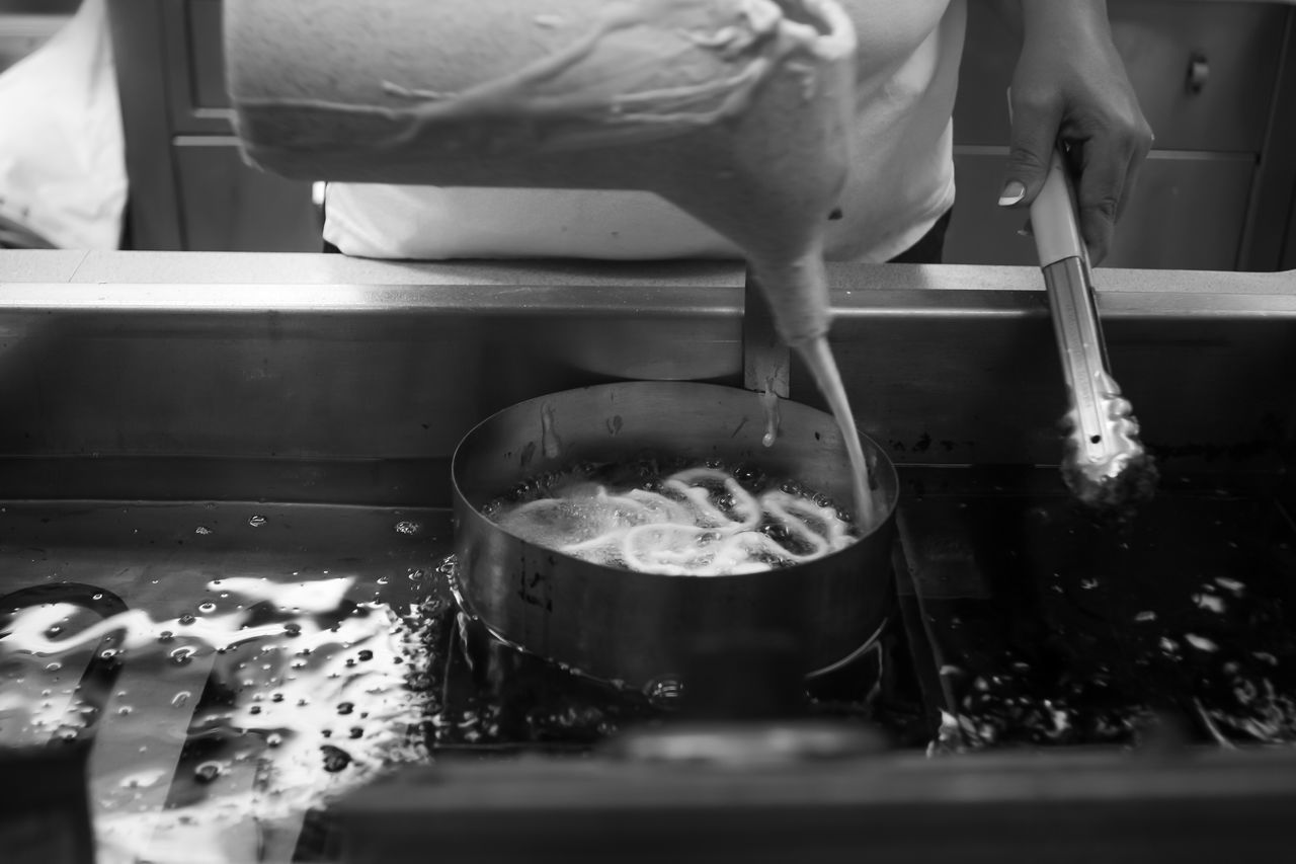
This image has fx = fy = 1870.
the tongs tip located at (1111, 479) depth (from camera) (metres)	0.931
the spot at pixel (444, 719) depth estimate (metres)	0.878
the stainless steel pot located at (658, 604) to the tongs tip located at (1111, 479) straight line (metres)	0.244
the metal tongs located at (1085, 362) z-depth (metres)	0.981
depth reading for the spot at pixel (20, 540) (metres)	0.999
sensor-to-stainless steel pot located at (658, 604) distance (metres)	0.856
